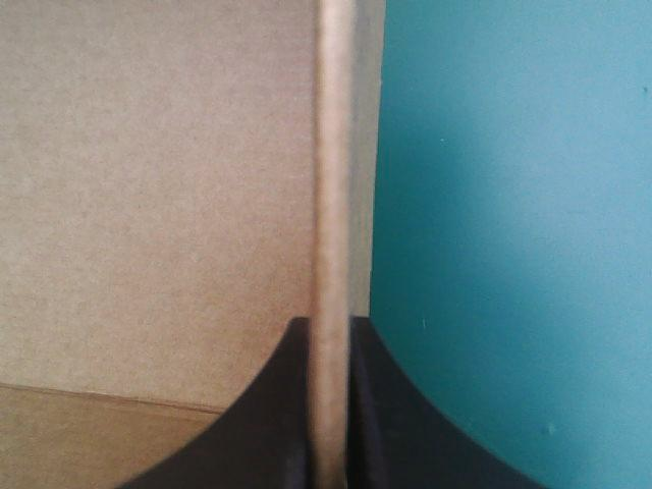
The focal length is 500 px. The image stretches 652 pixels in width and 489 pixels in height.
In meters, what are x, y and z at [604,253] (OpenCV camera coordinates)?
(0.135, 0.016, 0.244)

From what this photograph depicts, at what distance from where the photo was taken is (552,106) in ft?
0.847

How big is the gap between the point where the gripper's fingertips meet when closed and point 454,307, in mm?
159

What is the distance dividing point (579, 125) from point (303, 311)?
17.3 centimetres

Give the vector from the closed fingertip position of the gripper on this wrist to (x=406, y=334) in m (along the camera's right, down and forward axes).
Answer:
(0.043, 0.030, 0.151)

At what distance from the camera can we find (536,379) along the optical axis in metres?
0.250

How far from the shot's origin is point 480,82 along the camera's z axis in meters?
0.272

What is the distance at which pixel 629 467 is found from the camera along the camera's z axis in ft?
0.764

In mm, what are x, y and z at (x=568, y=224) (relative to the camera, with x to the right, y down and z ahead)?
(121, 2, 251)

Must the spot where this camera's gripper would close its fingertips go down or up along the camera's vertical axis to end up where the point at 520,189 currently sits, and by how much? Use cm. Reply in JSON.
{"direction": "up", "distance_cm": 4.8}

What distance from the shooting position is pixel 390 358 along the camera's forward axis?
99 millimetres

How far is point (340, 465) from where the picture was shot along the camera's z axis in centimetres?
9.4

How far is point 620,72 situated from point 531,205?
7.6 centimetres

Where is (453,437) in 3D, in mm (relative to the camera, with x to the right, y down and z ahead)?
(18, 31, 72)

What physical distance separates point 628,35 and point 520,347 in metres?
0.163

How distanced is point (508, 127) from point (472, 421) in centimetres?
15.2

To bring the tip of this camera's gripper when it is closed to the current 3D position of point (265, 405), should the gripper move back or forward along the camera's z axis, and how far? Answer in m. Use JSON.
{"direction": "back", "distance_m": 0.042}

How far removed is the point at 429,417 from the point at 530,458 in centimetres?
20.8

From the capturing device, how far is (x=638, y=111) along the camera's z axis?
0.244 meters

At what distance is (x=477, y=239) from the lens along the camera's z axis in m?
0.265

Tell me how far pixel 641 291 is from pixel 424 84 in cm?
15.0

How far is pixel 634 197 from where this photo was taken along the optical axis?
0.242 metres
